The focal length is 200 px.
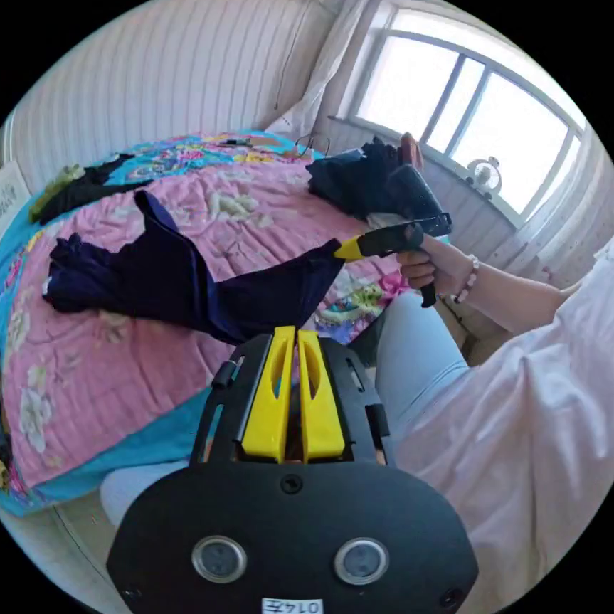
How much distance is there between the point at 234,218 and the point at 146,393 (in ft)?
1.705

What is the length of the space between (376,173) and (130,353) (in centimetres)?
90.3

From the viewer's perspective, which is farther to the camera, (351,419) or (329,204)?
(329,204)

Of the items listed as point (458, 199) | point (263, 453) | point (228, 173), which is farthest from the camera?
point (458, 199)

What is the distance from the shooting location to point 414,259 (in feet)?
0.788

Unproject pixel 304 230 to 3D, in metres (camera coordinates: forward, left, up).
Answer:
(0.580, 0.006, 0.229)

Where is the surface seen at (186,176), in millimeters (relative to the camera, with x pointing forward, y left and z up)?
(680, 514, 585)

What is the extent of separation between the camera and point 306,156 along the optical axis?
1.193 m

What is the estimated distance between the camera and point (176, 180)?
64.1 centimetres

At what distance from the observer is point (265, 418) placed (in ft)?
0.213

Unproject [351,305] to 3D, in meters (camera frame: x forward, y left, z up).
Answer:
(0.483, -0.110, 0.004)

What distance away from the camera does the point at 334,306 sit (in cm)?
45.8

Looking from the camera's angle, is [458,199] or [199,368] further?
[458,199]

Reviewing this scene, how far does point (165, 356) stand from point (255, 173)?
34.40 inches

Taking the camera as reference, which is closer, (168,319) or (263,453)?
(263,453)

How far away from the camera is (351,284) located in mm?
504

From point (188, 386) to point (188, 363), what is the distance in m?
0.039

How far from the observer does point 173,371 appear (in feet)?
0.914

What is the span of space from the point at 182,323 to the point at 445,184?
6.438ft

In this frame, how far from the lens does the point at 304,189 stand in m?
0.798

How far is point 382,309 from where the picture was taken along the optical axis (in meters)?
0.535

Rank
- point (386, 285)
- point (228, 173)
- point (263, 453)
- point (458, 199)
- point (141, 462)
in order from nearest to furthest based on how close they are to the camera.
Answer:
1. point (263, 453)
2. point (141, 462)
3. point (386, 285)
4. point (228, 173)
5. point (458, 199)

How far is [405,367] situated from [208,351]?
36.2 centimetres
